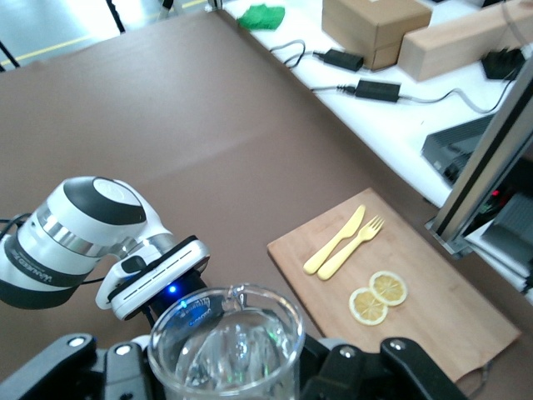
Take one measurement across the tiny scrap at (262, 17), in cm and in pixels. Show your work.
Actual span ≈ 15.1 cm
Endpoints: (241, 17), (283, 17)
Span in the image = 283 - 241 = 42 px
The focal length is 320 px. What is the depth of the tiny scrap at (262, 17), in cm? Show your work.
Depth = focal length * actual span / span in the image = 320 * 15.1 / 42 = 115.0 cm
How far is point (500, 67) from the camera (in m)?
0.818
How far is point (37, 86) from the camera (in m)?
1.026
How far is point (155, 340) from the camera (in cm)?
11.1
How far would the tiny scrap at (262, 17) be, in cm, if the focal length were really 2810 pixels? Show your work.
Depth = focal length * actual span / span in the image = 2810 * 15.1 / 42 = 1010.3 cm
